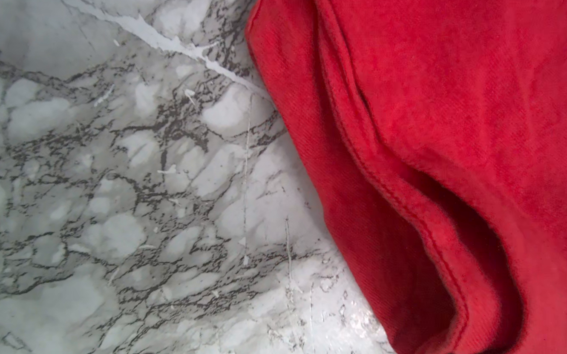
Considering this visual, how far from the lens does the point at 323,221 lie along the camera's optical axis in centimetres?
15.4

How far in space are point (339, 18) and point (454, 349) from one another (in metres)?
0.138

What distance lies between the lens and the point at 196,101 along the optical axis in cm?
15.2

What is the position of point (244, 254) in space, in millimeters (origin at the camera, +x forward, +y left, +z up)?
(154, 21, -40)

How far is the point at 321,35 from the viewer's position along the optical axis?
12.7 centimetres

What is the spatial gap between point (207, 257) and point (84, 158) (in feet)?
0.259

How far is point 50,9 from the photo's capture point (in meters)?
0.151

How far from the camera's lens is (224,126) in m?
0.153

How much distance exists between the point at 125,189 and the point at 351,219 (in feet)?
0.387

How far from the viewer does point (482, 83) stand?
5.50 inches

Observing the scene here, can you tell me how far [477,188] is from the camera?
128 mm

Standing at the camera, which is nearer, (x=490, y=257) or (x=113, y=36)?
(x=490, y=257)

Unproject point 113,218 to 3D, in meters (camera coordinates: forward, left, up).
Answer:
(0.154, 0.090, -0.021)

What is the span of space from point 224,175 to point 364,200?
0.238 feet

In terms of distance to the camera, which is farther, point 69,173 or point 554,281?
point 69,173

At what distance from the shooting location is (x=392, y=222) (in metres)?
0.132

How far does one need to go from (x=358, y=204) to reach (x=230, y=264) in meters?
0.075

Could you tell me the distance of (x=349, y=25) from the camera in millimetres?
126

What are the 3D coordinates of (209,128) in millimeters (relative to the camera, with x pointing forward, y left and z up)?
(153, 38, 23)

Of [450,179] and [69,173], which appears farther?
[69,173]
